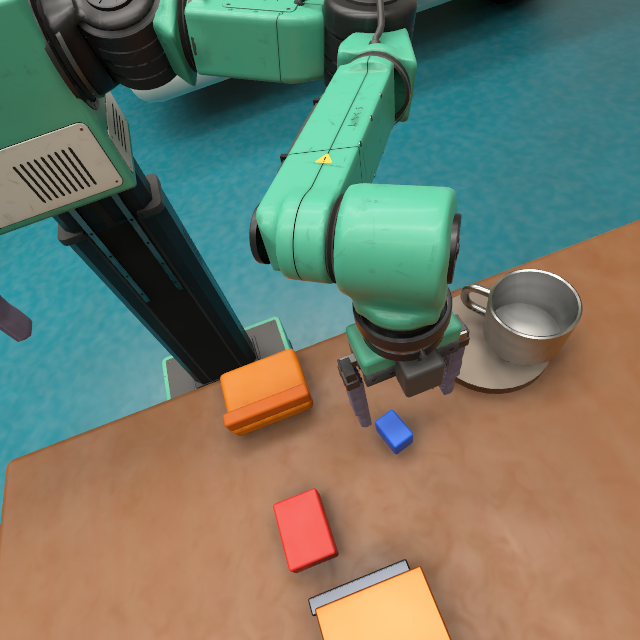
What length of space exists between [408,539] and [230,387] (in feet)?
0.93

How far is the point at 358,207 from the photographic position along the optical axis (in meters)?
0.24

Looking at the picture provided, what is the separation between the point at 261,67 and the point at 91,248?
0.53m

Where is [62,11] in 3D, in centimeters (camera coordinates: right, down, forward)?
(-24.4, -29.2, 41.4)

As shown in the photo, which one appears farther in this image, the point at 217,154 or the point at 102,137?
the point at 217,154

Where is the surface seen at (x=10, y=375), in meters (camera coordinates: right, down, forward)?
(-1.252, 0.224, 1.766)

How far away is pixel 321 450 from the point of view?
0.54 m

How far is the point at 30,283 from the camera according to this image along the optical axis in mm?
2054

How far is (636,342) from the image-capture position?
0.55 meters

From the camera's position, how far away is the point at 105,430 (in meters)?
0.61

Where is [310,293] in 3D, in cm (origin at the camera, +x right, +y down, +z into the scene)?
(-3.8, -10.5, 173.4)

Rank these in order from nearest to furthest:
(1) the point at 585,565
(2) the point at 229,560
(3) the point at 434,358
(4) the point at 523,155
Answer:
(3) the point at 434,358, (1) the point at 585,565, (2) the point at 229,560, (4) the point at 523,155

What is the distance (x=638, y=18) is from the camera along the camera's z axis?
2402mm

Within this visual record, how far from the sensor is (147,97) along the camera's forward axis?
2.24m

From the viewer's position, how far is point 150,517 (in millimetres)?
529

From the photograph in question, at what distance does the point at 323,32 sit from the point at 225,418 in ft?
1.41

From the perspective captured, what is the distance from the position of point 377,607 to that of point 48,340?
188.2 centimetres

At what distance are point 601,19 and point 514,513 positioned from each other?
121.25 inches

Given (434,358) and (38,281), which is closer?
(434,358)

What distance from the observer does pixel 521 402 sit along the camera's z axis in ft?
1.74

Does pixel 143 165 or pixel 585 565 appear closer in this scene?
pixel 585 565

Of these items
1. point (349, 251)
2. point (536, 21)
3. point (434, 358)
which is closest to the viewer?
point (349, 251)

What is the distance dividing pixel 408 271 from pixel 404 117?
23.6 cm
